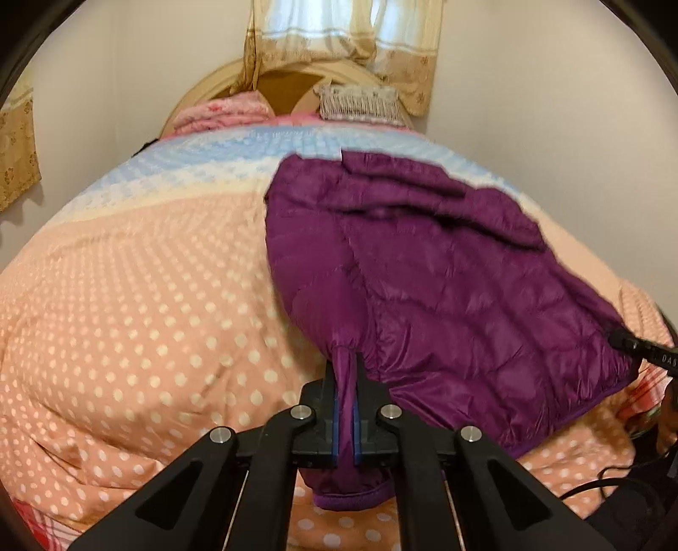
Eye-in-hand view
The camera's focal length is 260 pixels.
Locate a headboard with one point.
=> [237, 80]
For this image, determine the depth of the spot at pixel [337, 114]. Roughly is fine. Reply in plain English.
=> Its depth is about 1360 mm.
